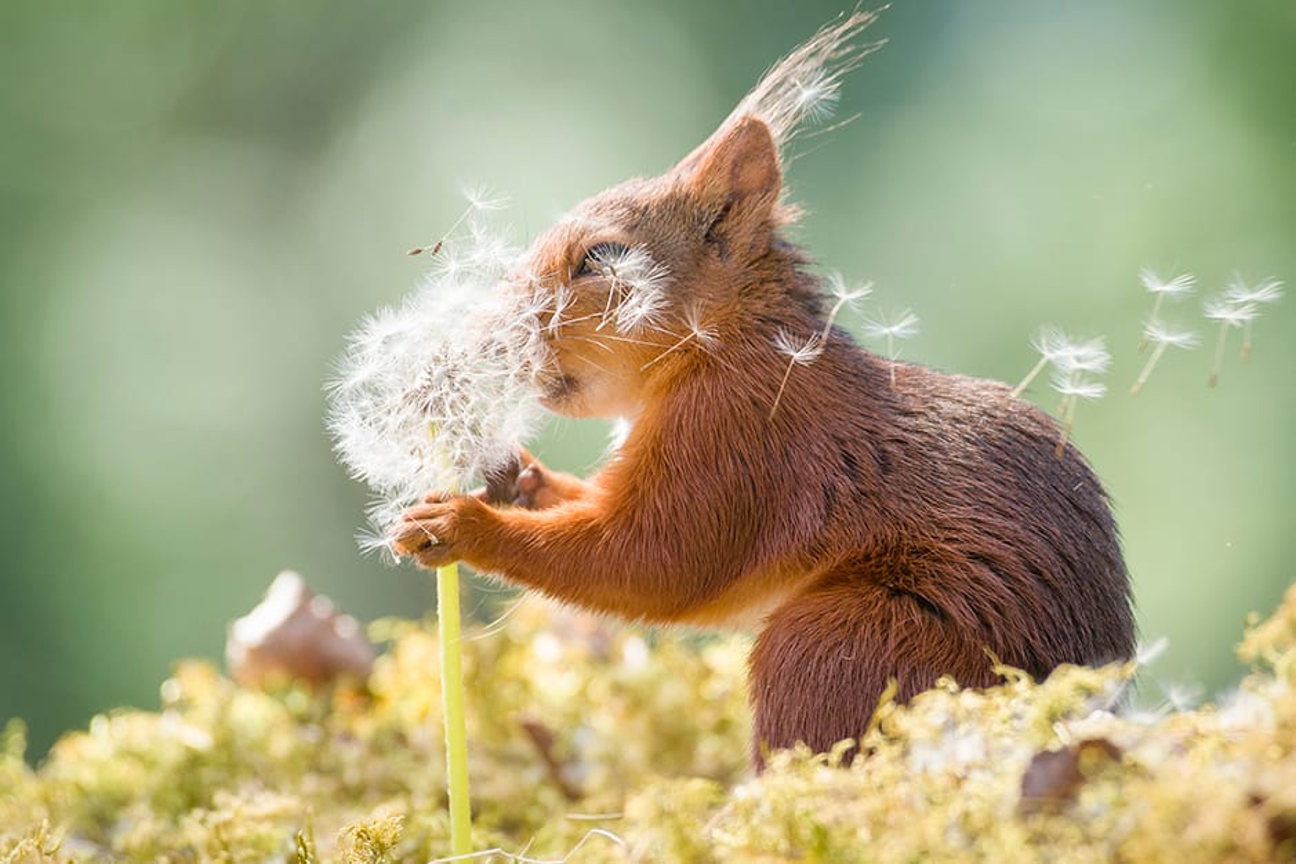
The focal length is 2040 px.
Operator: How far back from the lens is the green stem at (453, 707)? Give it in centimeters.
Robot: 36.9 centimeters or so.
